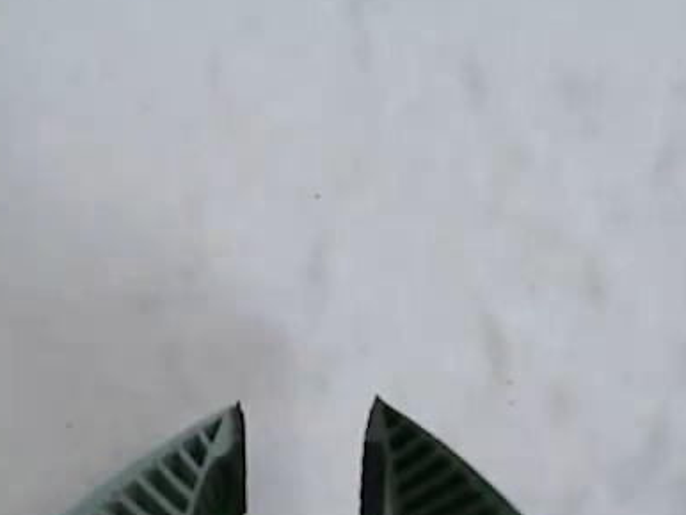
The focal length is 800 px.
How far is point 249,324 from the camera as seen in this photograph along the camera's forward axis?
16.4 centimetres

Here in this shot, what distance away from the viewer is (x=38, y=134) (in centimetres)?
16.3

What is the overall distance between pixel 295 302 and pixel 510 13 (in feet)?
0.24

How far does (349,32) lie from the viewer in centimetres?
16.6

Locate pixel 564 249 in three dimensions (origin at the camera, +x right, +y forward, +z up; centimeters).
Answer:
(4.4, 16.4, 0.2)

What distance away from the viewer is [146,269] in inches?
6.44

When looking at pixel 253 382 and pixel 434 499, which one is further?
pixel 253 382

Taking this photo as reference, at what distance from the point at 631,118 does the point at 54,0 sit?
0.390 ft

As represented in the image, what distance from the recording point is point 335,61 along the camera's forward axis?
165 millimetres

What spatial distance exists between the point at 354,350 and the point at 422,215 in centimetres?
3.1

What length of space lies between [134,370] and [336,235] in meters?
0.05

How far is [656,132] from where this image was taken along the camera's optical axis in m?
0.16

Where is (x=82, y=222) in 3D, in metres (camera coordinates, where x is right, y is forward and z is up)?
(-0.054, 0.163, 0.007)

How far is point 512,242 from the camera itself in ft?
0.54

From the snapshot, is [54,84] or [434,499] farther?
[54,84]

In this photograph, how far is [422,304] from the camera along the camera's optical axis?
16.4cm

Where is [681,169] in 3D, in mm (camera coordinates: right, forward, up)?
(66, 163, 17)

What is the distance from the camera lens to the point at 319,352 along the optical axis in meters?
0.16

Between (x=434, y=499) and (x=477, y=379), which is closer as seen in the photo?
(x=434, y=499)

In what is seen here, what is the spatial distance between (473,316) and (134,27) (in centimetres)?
9.1

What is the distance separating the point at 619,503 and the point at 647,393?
0.074ft
